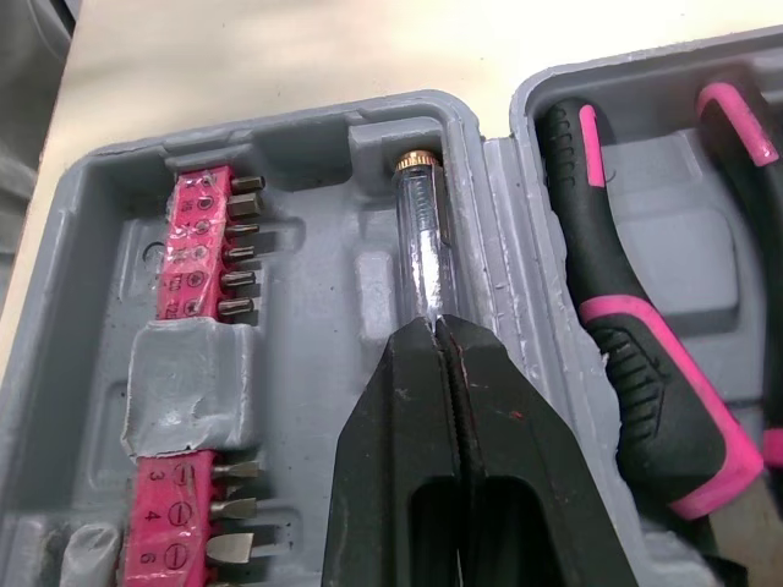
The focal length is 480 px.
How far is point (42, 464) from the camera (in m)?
0.109
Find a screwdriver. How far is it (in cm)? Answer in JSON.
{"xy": [686, 453], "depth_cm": 8.3}
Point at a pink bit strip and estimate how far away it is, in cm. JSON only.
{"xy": [743, 464], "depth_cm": 8.0}
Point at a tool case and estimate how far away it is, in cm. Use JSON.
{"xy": [278, 376], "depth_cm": 11.3}
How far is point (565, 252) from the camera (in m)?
0.104
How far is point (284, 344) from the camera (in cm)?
11.5
